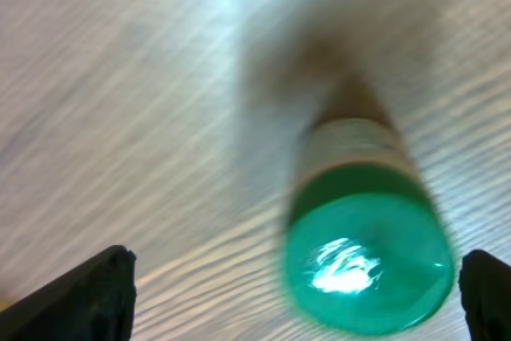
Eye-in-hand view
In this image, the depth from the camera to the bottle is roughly 0.125 m.
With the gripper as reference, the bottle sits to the right.
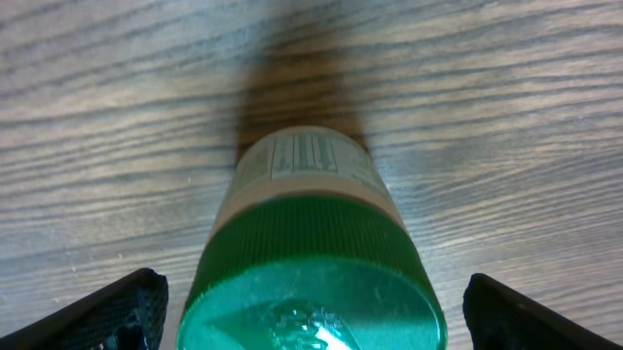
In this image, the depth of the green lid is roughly 0.066 m.
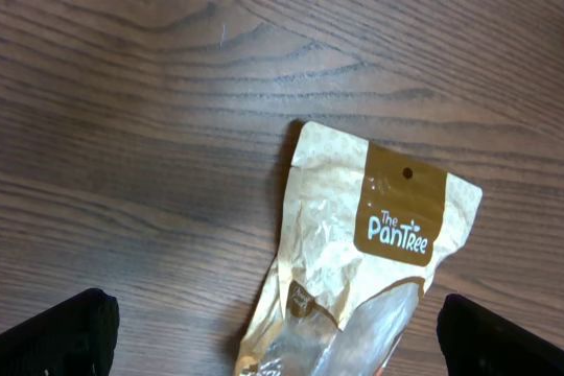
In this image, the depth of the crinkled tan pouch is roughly 0.202 m.
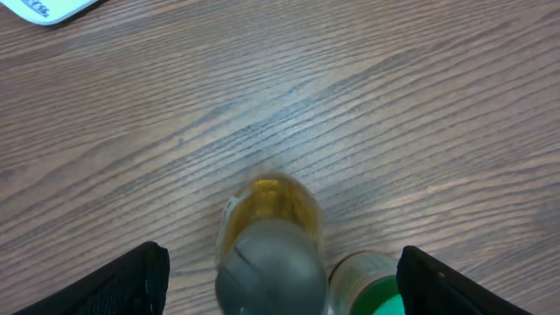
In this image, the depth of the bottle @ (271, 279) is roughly 0.082 m.
